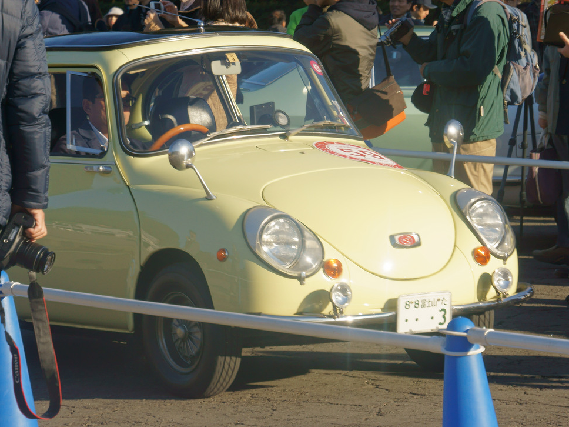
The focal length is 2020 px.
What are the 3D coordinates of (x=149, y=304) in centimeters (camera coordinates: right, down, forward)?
(-46, 31, 679)

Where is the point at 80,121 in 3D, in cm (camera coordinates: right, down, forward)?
(-108, -49, 1069)

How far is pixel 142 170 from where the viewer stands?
10.0 metres

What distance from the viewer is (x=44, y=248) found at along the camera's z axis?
21.5ft

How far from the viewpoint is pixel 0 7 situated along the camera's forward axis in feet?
20.2

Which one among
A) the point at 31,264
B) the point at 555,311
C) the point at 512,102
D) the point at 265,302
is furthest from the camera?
the point at 512,102

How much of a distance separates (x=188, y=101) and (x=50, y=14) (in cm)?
974

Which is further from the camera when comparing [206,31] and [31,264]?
[206,31]

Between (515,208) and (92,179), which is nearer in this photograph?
(92,179)

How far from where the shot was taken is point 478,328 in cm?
538

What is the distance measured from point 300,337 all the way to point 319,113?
7.77ft

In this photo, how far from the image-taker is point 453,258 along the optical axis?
31.1 feet

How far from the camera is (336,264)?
8.84m

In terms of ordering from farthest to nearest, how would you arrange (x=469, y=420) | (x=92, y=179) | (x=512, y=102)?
(x=512, y=102) → (x=92, y=179) → (x=469, y=420)

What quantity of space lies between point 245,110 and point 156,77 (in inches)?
27.9

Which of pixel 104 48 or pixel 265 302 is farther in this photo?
pixel 104 48

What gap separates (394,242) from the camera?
920 centimetres

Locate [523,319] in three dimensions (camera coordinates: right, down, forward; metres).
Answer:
(1.44, 0.64, 12.19)

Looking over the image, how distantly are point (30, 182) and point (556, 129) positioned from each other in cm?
689

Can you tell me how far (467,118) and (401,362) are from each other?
4342 mm

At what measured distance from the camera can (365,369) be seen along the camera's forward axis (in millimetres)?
10211

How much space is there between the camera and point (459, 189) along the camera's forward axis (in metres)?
10.4

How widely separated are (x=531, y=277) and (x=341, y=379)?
534cm
